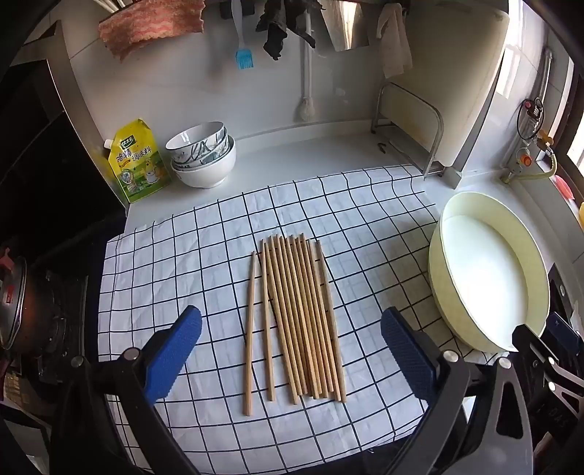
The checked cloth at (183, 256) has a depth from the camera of 34.6 cm.
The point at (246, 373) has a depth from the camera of 24.4 cm.
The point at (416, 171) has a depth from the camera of 39.9 cm.
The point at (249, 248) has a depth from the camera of 34.9 cm.
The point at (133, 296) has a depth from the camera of 30.4 cm.
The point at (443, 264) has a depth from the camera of 23.9 cm.
